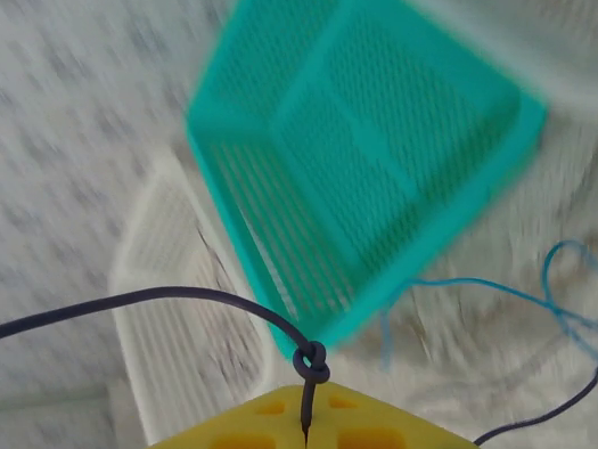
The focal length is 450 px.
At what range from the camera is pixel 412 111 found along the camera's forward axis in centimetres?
40.6

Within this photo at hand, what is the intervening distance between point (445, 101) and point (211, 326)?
42.8cm

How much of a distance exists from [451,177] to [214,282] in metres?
0.378

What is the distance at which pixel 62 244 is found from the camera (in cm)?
64.9

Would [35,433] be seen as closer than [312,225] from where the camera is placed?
No

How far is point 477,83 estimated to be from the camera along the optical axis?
357mm

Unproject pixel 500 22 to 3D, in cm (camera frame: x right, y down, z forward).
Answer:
(11.1, -11.1, 24.5)

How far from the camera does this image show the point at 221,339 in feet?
1.971

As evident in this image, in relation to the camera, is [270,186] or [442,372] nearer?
[442,372]

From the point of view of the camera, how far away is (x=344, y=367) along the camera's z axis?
43.9cm

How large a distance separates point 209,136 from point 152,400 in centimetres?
33.2

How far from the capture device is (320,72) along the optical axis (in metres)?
0.508

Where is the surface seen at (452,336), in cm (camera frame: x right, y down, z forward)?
(12.4, 9.1, 35.5)

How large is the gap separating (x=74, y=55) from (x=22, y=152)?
139 millimetres

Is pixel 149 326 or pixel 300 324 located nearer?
pixel 300 324

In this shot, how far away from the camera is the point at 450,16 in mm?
262

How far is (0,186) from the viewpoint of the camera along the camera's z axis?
0.543 m
